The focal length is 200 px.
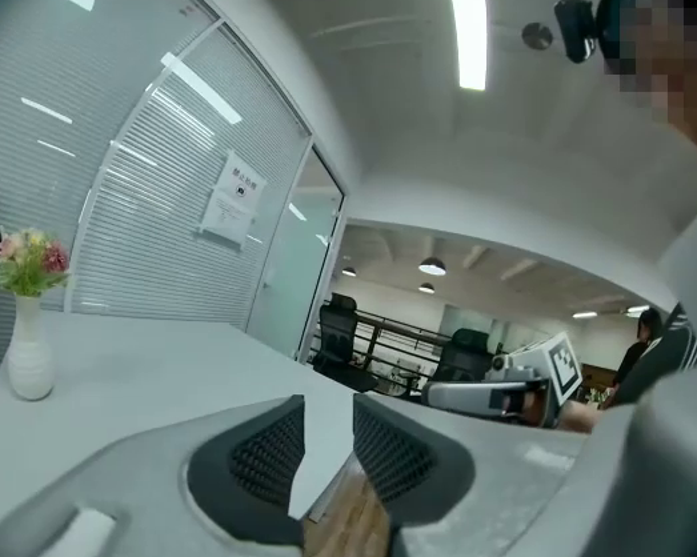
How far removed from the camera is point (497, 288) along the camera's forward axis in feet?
14.99

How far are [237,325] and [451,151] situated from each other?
315.6 centimetres

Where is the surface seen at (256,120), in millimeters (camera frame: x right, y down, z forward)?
(-561, -1022, 1042)

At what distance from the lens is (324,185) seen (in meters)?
2.04

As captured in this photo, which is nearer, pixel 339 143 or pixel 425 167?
pixel 339 143

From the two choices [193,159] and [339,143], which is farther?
[339,143]

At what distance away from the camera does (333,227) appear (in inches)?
94.76

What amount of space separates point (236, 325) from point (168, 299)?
0.53 metres

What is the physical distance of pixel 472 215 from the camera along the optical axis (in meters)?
2.10

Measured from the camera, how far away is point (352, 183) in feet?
8.14

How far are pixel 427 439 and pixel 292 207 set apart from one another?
5.788 ft

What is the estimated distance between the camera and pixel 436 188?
7.581 ft

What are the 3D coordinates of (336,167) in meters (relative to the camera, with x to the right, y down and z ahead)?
(-0.117, -1.212, 2.060)

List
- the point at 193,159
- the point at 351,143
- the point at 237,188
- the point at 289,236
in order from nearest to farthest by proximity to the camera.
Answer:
the point at 193,159 → the point at 237,188 → the point at 289,236 → the point at 351,143

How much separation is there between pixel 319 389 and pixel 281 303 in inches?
48.41

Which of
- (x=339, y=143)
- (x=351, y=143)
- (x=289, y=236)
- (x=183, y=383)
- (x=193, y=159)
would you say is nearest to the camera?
(x=183, y=383)

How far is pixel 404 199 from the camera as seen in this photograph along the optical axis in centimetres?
240.0

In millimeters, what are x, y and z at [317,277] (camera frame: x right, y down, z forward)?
(-354, -10, 2308)

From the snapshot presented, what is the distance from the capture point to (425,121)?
2.33 metres

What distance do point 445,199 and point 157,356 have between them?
2785 millimetres

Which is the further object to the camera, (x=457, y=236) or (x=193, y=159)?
(x=457, y=236)

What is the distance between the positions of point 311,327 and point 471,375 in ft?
5.62

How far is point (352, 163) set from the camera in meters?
2.36
